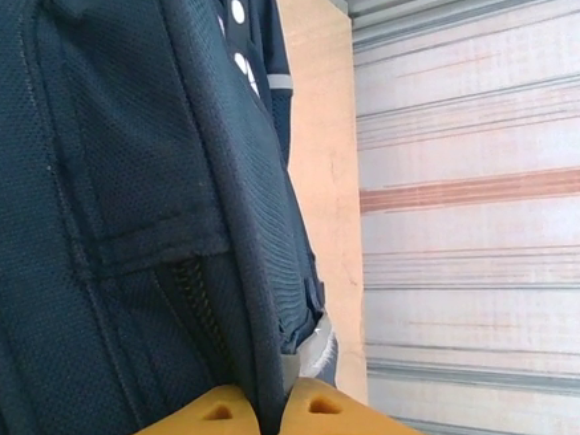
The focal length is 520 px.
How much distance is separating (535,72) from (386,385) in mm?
429

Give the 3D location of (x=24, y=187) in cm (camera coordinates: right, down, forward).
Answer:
(-5.0, -0.6, 9.5)

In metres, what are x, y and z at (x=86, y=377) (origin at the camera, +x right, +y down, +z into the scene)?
(-0.037, 0.029, 0.093)

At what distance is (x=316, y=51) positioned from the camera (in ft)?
1.928

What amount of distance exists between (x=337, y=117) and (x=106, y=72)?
0.545 metres

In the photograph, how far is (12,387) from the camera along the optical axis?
90mm

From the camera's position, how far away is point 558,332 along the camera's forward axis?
593mm

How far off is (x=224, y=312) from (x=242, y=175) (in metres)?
0.022

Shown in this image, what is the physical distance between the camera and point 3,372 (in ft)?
0.295

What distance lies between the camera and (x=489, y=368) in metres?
0.628

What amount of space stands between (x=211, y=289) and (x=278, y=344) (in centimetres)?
1.4

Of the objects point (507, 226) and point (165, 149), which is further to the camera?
point (507, 226)

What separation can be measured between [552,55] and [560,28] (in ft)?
0.100

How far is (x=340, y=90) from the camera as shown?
63.3cm

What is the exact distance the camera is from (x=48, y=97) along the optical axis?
97mm

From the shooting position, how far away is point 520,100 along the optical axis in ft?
2.075

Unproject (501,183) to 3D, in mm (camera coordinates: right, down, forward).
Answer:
(253, -41, 637)

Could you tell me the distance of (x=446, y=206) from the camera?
67.0 cm

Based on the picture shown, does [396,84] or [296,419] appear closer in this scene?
[296,419]

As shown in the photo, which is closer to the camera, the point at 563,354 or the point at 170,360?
the point at 170,360
